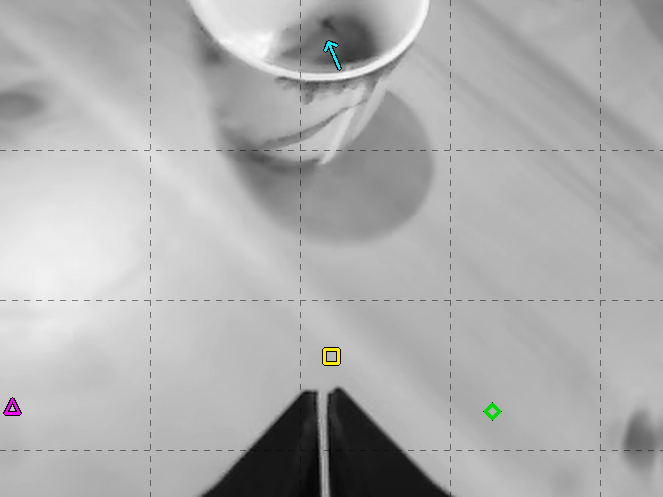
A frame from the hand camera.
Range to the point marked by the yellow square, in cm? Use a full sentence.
The point marked by the yellow square sits 30.1 cm from the camera.
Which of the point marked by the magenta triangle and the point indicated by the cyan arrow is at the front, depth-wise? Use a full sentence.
Of the point marked by the magenta triangle and the point indicated by the cyan arrow, the lower depth value goes to the point marked by the magenta triangle.
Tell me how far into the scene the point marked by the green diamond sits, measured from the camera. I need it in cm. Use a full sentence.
The camera sees the point marked by the green diamond at a depth of 30.3 cm.
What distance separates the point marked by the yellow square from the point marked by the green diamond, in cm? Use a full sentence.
The vector from the point marked by the yellow square to the point marked by the green diamond has a length of 6.8 cm.
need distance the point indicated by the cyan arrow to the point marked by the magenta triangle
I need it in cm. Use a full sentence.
A straight line from the point indicated by the cyan arrow to the point marked by the magenta triangle would be 19.9 cm long.
